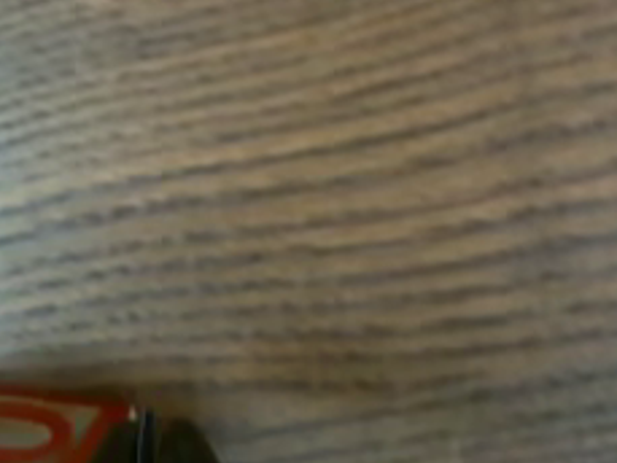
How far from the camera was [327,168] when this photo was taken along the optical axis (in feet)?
0.355

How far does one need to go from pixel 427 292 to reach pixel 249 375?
24mm

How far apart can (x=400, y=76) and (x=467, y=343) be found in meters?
0.033

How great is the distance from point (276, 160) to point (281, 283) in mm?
15

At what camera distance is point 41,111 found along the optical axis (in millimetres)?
109

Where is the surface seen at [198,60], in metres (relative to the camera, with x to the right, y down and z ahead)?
(-0.014, -0.021, 0.107)

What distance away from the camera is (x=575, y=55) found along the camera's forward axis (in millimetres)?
105

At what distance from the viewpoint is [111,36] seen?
10.7 centimetres

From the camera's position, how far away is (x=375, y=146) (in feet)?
0.353

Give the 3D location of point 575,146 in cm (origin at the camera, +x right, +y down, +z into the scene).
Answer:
(3.0, -1.0, 10.7)

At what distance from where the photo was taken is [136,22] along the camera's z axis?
106 millimetres

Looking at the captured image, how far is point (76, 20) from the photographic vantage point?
107 mm

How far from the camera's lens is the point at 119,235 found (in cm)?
11.1

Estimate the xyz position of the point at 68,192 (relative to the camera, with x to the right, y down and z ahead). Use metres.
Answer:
(-0.031, -0.005, 0.110)

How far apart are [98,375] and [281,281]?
2.7 cm

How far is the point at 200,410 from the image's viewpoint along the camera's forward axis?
11.4 centimetres

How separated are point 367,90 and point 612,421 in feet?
0.156
